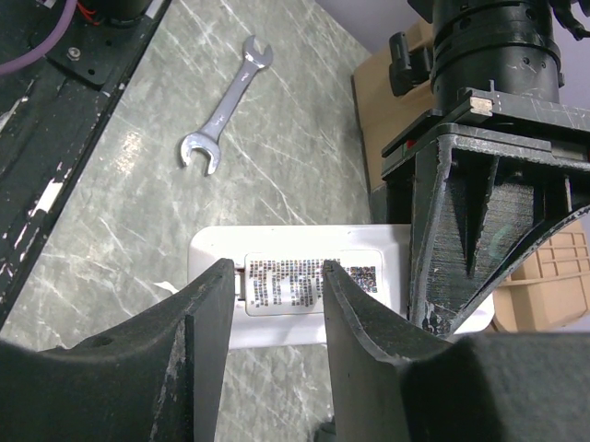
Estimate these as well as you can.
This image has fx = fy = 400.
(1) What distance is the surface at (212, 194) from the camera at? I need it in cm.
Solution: 45.4 centimetres
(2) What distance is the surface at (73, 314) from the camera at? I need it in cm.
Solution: 34.5 centimetres
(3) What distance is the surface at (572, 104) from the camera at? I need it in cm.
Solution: 76.0 centimetres
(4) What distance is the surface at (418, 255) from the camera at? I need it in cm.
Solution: 15.9 centimetres
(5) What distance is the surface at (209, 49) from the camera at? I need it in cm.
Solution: 49.2 centimetres
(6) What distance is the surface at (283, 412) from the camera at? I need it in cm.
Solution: 45.5 centimetres
